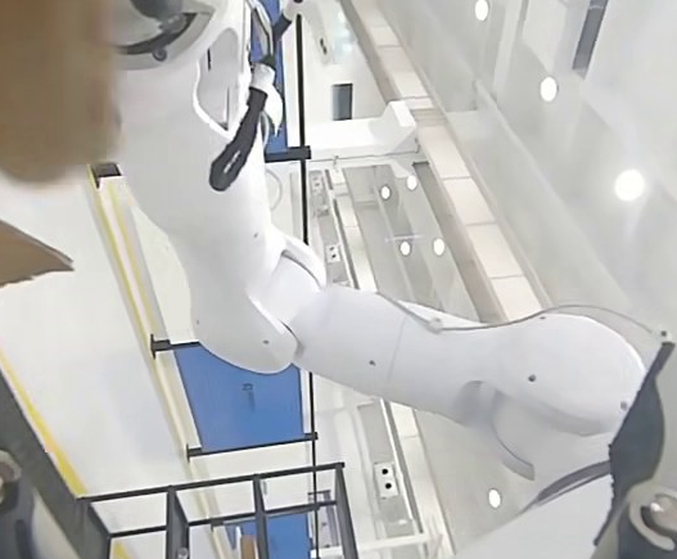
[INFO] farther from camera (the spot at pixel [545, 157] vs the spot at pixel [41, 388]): the spot at pixel [545, 157]
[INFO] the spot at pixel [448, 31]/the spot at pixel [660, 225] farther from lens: the spot at pixel [448, 31]
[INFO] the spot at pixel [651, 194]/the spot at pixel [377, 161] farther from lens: the spot at pixel [377, 161]
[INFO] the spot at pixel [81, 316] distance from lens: 2.80 m
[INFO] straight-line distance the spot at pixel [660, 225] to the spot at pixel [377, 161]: 2.90 m
